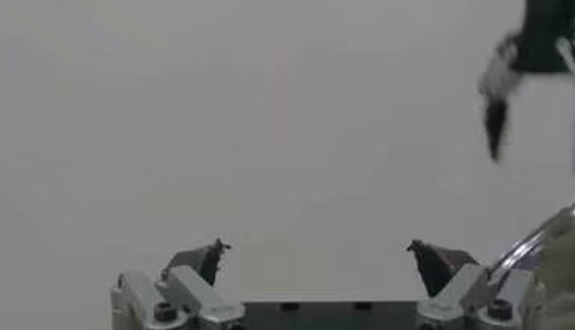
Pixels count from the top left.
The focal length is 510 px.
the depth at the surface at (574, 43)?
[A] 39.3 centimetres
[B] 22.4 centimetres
[A] 39.3 centimetres

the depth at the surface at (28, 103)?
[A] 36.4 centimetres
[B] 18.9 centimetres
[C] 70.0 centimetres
[C] 70.0 centimetres

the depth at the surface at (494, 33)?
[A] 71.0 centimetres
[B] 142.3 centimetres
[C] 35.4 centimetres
[A] 71.0 centimetres

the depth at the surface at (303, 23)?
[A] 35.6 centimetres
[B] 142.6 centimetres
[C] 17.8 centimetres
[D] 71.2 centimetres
[D] 71.2 centimetres

